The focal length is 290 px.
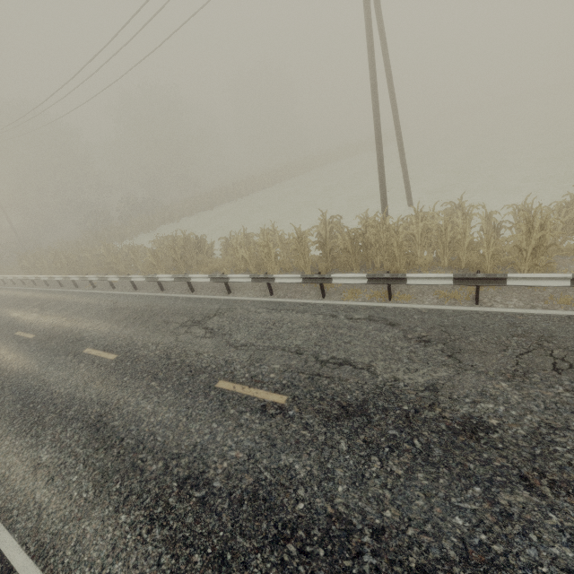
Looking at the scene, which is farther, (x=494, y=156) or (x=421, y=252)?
(x=494, y=156)

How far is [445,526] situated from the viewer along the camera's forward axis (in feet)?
10.9

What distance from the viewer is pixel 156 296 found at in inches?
485

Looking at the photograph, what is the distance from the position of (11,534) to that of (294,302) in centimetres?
728

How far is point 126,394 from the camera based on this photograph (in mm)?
6887

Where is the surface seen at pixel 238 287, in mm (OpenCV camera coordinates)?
(-1948, 18, 11438)

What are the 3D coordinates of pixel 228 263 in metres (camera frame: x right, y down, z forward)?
(-2.74, -1.11, 13.38)

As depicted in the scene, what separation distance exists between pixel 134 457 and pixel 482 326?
7.32m

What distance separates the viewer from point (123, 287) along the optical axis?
15.1 m

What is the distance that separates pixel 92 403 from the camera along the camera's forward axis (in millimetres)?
6914

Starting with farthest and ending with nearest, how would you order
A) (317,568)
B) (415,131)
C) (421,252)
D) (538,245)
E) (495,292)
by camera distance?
1. (415,131)
2. (421,252)
3. (495,292)
4. (538,245)
5. (317,568)

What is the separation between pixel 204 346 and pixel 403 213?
542 inches

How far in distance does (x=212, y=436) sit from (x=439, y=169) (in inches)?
1027

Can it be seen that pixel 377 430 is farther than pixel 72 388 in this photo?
No

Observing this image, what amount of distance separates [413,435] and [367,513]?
4.25ft

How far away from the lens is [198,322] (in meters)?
9.19

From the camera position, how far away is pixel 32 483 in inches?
212

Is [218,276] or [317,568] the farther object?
[218,276]

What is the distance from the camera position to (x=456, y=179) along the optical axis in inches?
781

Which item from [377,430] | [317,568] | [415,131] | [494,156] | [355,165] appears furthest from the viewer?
[415,131]
